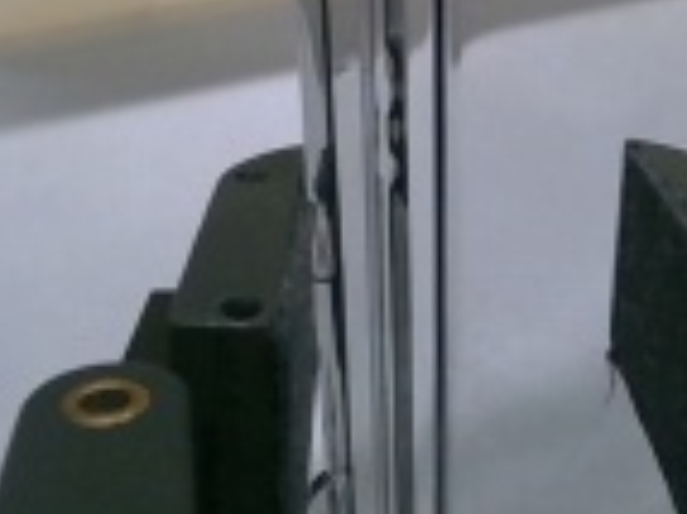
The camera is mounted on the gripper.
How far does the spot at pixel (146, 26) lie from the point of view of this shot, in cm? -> 23.3 cm
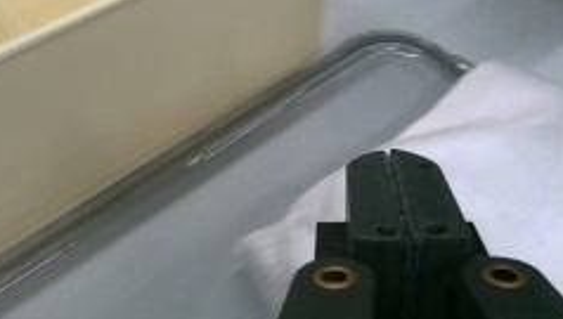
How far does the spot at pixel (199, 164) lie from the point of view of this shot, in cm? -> 20.2 cm
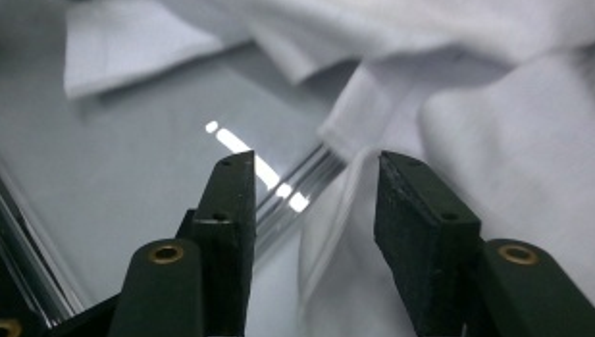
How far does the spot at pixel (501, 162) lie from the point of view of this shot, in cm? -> 12.2 cm
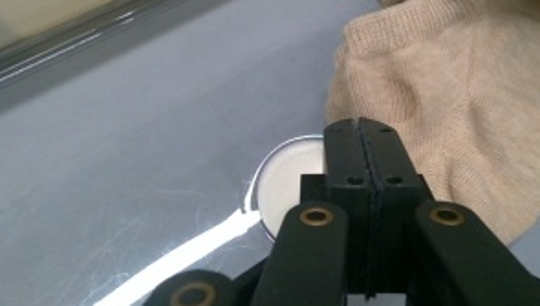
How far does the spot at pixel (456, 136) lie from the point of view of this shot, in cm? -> 9.7 cm
